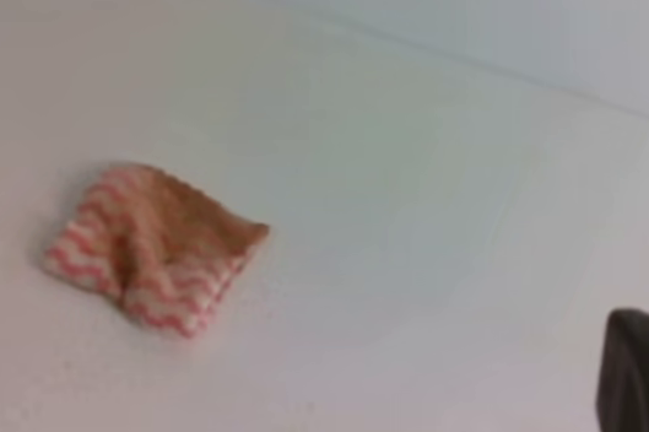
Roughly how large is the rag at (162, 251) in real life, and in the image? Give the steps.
Actual size ≈ 10.3 cm
Opposite edges: (78, 202), (228, 289)
Apparent size = √((228 - 78)² + (289 - 202)²) = 173 px
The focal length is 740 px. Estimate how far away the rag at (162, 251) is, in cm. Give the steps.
Depth = focal length × actual size / apparent size = 740 × 10.3 / 173 = 44.1 cm
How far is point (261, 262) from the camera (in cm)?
48.1
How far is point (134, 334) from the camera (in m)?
0.42
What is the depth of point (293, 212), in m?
0.51
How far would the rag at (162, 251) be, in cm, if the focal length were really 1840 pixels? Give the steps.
Depth = focal length × actual size / apparent size = 1840 × 10.3 / 173 = 109.5 cm
